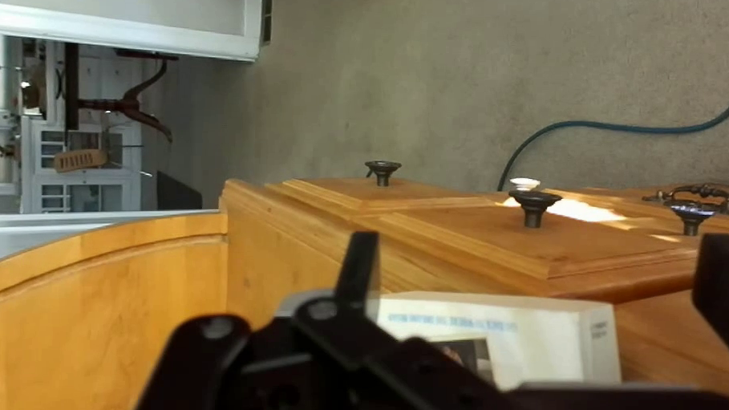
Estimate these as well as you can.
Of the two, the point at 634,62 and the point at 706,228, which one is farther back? the point at 634,62
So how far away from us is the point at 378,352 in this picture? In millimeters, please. 96 millimetres
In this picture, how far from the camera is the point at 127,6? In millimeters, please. 2894 millimetres
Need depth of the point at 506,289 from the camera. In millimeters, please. 228 millimetres
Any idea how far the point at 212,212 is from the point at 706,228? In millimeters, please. 404 millimetres
